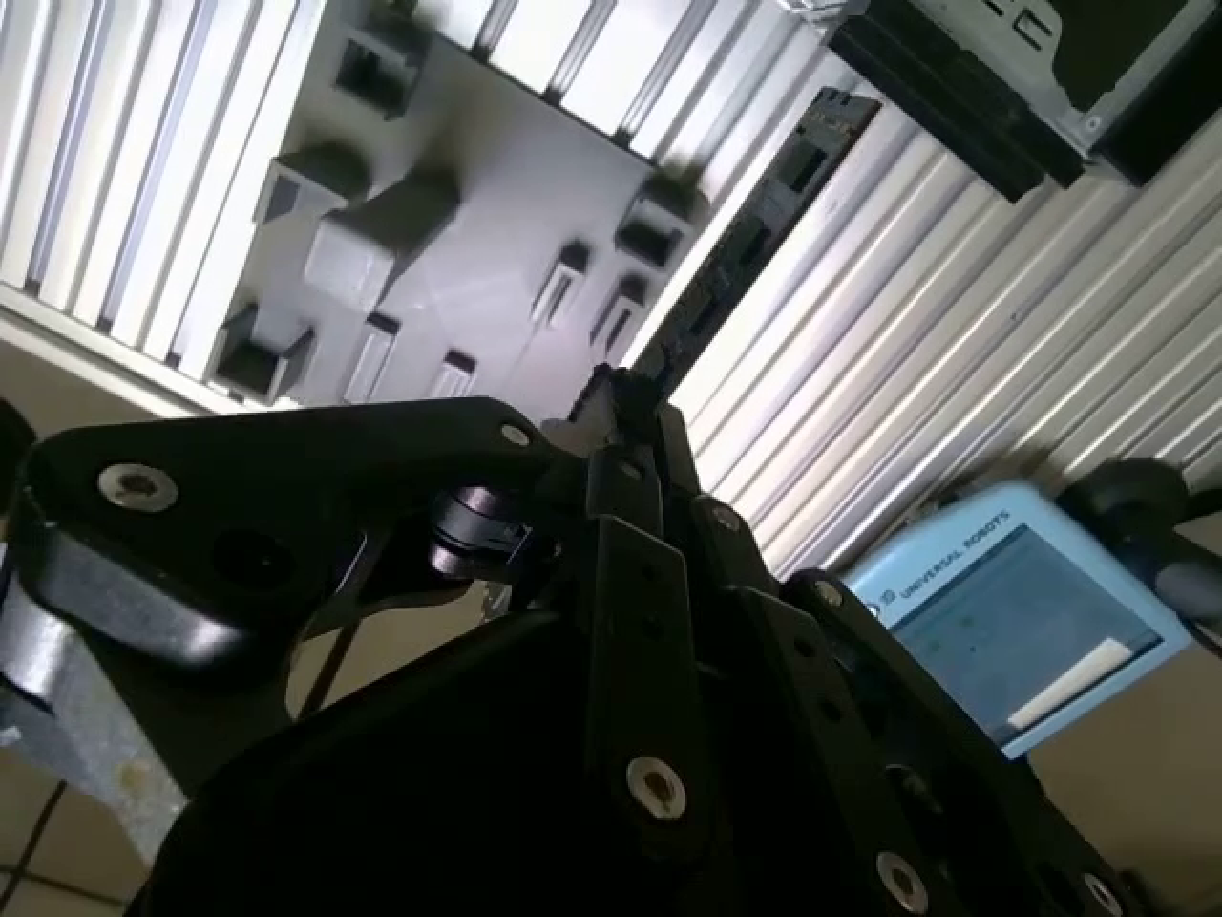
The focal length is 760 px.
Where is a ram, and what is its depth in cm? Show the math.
Pixel: (743, 230)
Edges: (649, 376), (852, 96)
Span in the image = √((852 − 649)² + (376 − 96)²) = 346 px
True span ≈ 6.4 cm
Distance = focal length × true span / span in the image = 760 × 6.4 / 346 = 14.1 cm
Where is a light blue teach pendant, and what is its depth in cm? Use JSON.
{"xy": [1012, 612], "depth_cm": 48.0}
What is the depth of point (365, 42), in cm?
32.3
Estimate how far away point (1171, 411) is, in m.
0.452
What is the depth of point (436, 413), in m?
0.104
